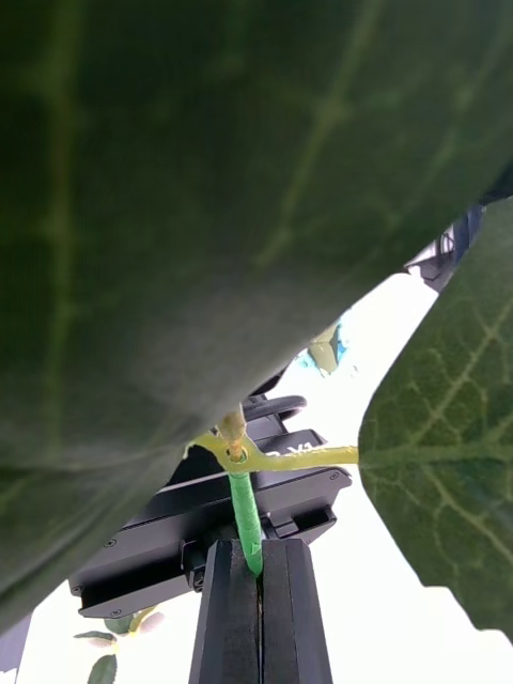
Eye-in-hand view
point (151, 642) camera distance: 0.423 m
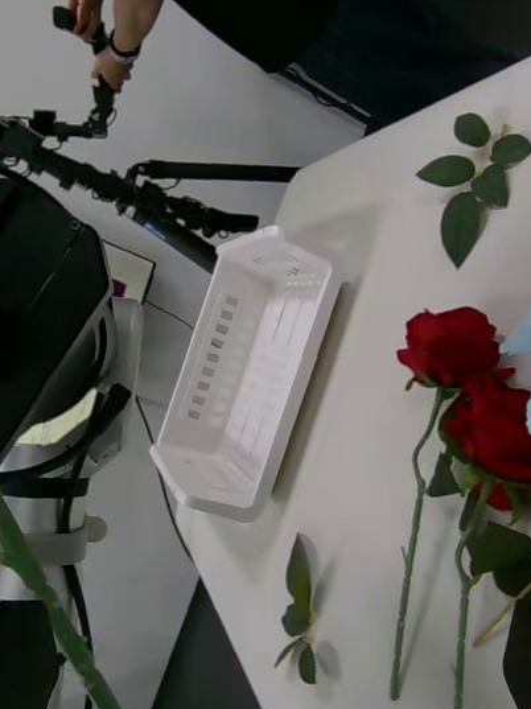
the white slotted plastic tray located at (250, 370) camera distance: 0.866 m
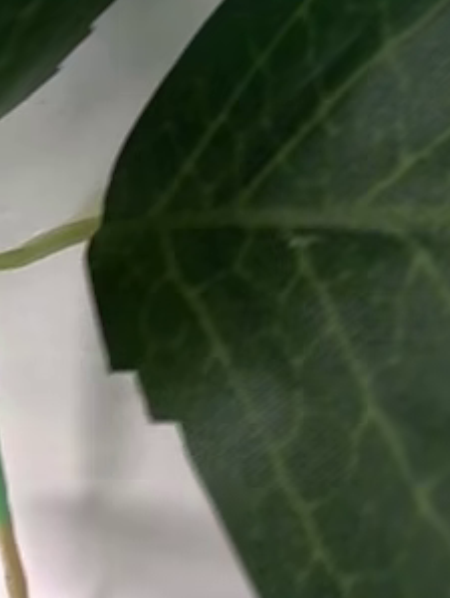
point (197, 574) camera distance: 0.128 m
